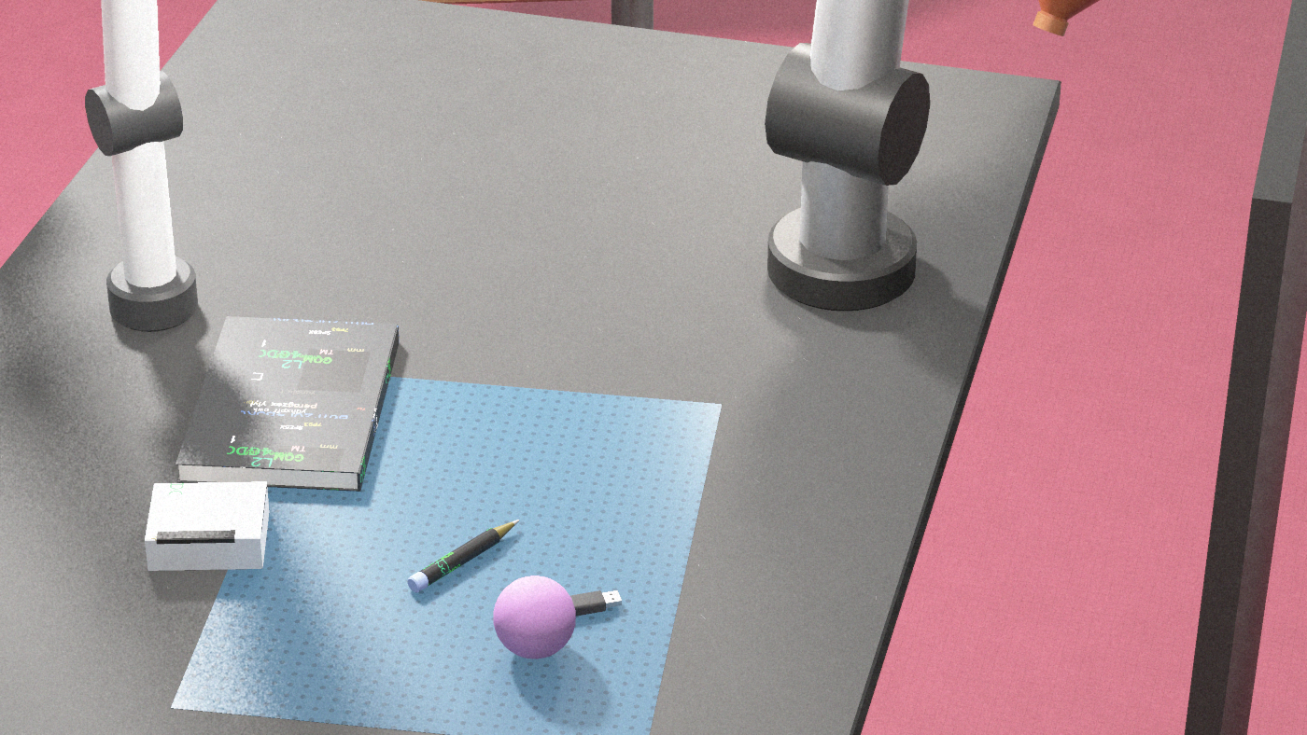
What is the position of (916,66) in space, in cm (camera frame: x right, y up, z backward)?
(23.9, 27.4, -288.1)

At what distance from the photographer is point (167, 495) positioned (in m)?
2.285

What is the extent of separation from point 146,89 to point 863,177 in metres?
0.560

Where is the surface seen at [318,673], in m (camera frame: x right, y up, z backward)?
(-0.229, -0.210, -2.164)

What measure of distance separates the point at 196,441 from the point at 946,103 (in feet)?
2.671

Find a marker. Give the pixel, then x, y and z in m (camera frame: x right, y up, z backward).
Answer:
(458, 557), at (-0.139, -0.135, -2.255)

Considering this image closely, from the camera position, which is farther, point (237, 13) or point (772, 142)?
point (237, 13)

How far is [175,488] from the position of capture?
2.293m

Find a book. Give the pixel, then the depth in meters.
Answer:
(290, 404), 2.401 meters

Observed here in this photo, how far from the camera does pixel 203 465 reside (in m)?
2.336

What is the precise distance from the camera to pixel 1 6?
4588 millimetres

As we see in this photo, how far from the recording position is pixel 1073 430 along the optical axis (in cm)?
371.2

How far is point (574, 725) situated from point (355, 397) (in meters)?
0.400

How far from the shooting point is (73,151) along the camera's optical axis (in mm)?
4244

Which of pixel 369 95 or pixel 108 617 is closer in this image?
pixel 108 617

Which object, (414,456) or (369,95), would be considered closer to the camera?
(414,456)

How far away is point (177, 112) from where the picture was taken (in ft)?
7.970

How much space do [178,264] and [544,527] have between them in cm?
42.8

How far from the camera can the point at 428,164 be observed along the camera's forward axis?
2.733m
